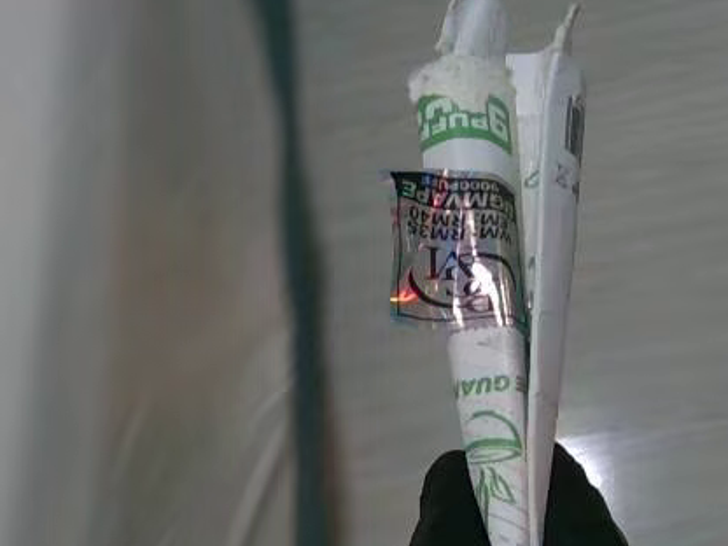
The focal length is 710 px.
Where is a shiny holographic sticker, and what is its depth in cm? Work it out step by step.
Position in the image: (455, 233)
Opposite edges: (396, 250), (518, 250)
Size in the image = 518 − 396 = 122 px
Actual size ≈ 1.6 cm
Distance from the camera = focal length × actual size / size in the image = 710 × 1.6 / 122 = 9.3 cm
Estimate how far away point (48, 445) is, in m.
0.384
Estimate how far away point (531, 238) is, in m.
0.091
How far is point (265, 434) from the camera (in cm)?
56.1
